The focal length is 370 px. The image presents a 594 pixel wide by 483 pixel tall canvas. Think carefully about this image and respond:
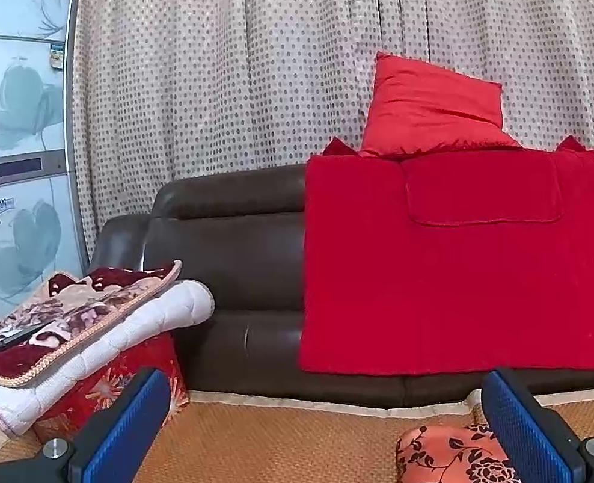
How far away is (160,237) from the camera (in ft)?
3.056

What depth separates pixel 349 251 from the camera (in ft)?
2.576

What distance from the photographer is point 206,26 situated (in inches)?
38.62

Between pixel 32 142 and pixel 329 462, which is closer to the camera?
pixel 329 462

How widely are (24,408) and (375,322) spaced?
0.640m

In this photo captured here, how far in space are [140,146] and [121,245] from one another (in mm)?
328

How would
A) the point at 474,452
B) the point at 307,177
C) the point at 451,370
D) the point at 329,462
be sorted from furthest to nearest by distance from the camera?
the point at 307,177 > the point at 451,370 > the point at 329,462 > the point at 474,452

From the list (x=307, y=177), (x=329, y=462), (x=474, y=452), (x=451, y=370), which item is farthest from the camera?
(x=307, y=177)

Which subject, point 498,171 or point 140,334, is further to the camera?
point 498,171

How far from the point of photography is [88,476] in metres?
0.062

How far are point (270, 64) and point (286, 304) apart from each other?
0.667 meters

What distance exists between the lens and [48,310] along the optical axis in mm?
632

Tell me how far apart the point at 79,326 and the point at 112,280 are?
30.2 centimetres

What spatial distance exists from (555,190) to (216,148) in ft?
3.023

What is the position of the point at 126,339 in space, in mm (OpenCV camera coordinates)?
(-266, 147, 516)

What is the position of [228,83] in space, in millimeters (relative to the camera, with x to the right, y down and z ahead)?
(-206, -467, 1015)

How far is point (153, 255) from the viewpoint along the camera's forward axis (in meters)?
0.924

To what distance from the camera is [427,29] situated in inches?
36.14

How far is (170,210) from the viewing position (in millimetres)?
950

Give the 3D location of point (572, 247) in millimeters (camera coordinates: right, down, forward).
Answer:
(599, 6, 648)

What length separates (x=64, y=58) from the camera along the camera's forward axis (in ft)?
3.290

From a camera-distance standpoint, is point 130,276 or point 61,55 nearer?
point 130,276

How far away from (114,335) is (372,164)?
648mm
